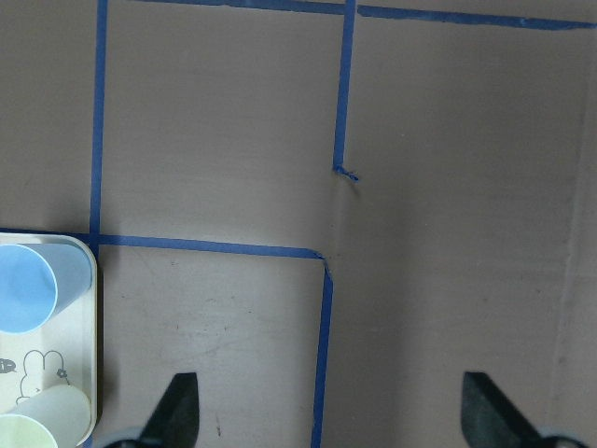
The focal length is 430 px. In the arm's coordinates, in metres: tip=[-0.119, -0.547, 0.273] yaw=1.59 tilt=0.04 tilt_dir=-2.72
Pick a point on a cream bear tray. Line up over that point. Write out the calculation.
Cream bear tray: at (48, 357)
Spot straight below the gripper: (317, 263)
Offset right in the picture ≈ -0.283 m
Offset up in the picture ≈ -0.099 m
Picture right, in the arm's axes = (cos(yaw), sin(yaw)) = (cos(1.59), sin(1.59)) = (-0.019, 1.000)
Picture up, in the arm's axes = (-sin(yaw), cos(yaw)) = (-1.000, -0.019)
Move = offset right × picture right + offset up × picture up = -0.283 × (-0.019, 1.000) + (-0.099) × (-1.000, -0.019) = (0.104, -0.281) m
Target = tip + move = (-0.119, -0.547) + (0.104, -0.281) = (-0.015, -0.828) m
Distance to move = √(0.104² + (-0.281)²) = 0.300 m
Already lined up (within 0.02 m)? 0.300 ≥ 0.02, so no
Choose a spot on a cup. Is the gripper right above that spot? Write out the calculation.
Cup: at (32, 293)
Spot straight below the gripper: (317, 263)
Offset right in the picture ≈ -0.280 m
Offset up in the picture ≈ -0.025 m
Picture right, in the arm's axes = (cos(yaw), sin(yaw)) = (cos(1.59), sin(1.59)) = (-0.019, 1.000)
Picture up, in the arm's axes = (-sin(yaw), cos(yaw)) = (-1.000, -0.019)
Move = offset right × picture right + offset up × picture up = -0.280 × (-0.019, 1.000) + (-0.025) × (-1.000, -0.019) = (0.030, -0.280) m
Target = tip + move = (-0.119, -0.547) + (0.030, -0.280) = (-0.089, -0.827) m
Distance to move = √(0.030² + (-0.280)²) = 0.282 m
Lined up (within 0.02 m)? 0.282 ≥ 0.02, so no
